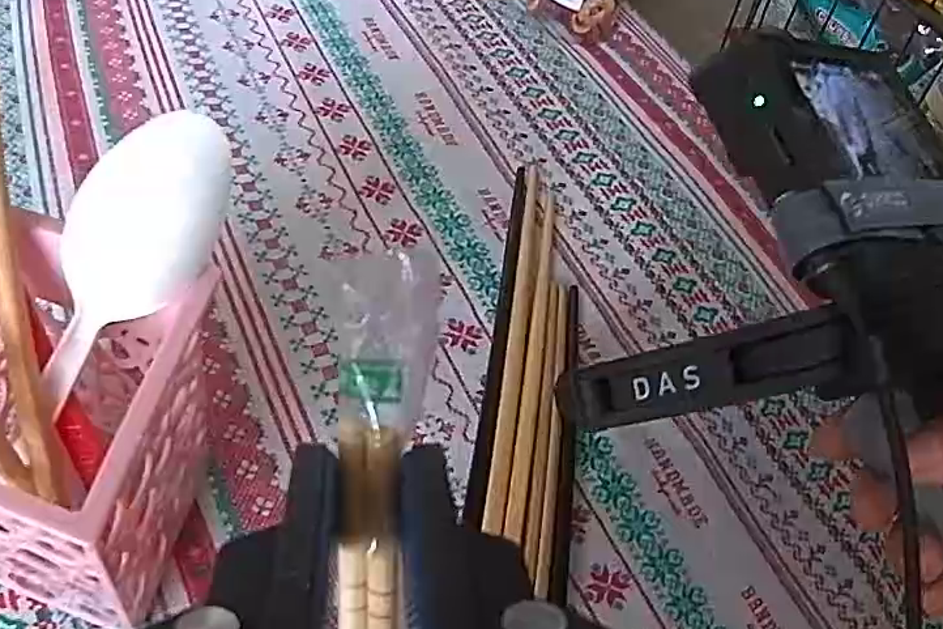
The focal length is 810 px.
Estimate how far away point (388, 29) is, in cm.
44.6
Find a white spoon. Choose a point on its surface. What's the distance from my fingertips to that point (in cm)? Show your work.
Where the fingertips would meet: pixel (364, 477), depth ~ 13.1 cm
White spoon: pixel (150, 208), depth ~ 17.5 cm
Ahead = object depth - fingertip depth = 17.5 - 13.1 = 4.4 cm
Right of the fingertips ~ -4.8 cm
Down from the fingertips ~ -4.8 cm
Straight-line distance = sqrt(ahead**2 + right**2 + down**2) = sqrt(4.4**2 + (-4.8)**2 + (-4.8)**2) = 8.1 cm
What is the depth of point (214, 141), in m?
0.18
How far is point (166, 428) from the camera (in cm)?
19.3
